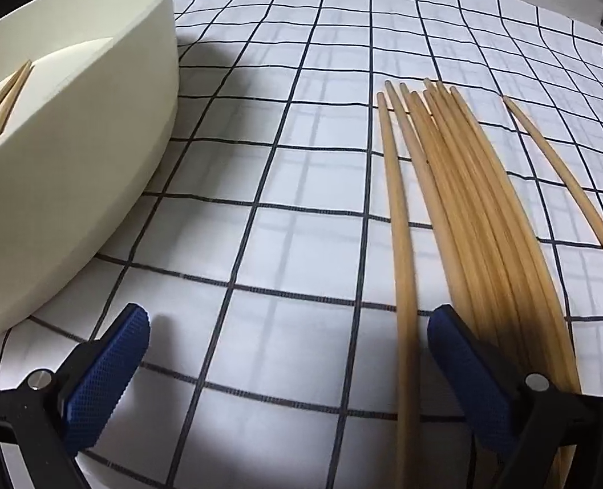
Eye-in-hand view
[request] how far away is the spot at pixel (198,17) from the camera in this shot
[reply] 271 mm
[request] Identify whichever of the spot at pixel (476,65) and the spot at pixel (93,162) lies farther from the camera.
[reply] the spot at pixel (476,65)
[request] Which object lies further away from the lens, the spot at pixel (17,151) or the spot at pixel (237,469)?
[reply] the spot at pixel (237,469)
[request] The spot at pixel (504,316) is how far from the camera?
[reply] 115 mm
[request] Report the depth value at the spot at pixel (127,467).
[reply] 87 mm
